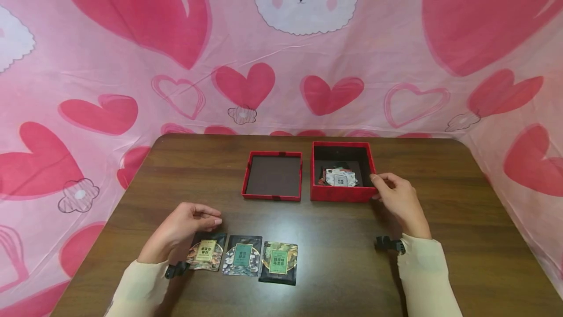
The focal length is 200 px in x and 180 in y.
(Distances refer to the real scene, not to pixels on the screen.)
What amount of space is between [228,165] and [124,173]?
31.2 centimetres

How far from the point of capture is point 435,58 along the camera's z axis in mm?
426

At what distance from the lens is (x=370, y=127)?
0.62 m

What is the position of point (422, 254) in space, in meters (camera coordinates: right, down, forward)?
(0.242, 0.185, 0.351)

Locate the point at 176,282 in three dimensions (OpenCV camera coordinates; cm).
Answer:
(-22.6, 29.7, 43.6)

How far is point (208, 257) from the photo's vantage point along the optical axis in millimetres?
458

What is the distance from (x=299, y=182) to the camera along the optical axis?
1.798ft

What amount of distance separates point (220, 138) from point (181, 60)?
0.954ft

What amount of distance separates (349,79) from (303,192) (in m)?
0.34

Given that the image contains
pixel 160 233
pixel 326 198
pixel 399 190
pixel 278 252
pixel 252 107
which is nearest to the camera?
pixel 160 233

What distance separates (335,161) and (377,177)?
173mm

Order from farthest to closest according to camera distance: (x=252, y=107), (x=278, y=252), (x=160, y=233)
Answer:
(x=252, y=107) → (x=278, y=252) → (x=160, y=233)

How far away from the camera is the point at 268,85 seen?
516 millimetres

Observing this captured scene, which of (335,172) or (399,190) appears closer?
(399,190)

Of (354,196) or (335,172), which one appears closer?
(354,196)

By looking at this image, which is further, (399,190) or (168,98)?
(168,98)

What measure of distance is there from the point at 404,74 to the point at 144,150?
778 mm

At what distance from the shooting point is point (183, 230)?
0.39 meters

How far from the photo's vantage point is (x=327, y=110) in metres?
0.57

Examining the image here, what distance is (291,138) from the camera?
2.280 ft

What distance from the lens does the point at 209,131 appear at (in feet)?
2.29

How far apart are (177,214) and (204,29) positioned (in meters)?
0.41

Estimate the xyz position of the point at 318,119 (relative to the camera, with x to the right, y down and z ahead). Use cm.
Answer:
(10.8, -12.7, 60.7)
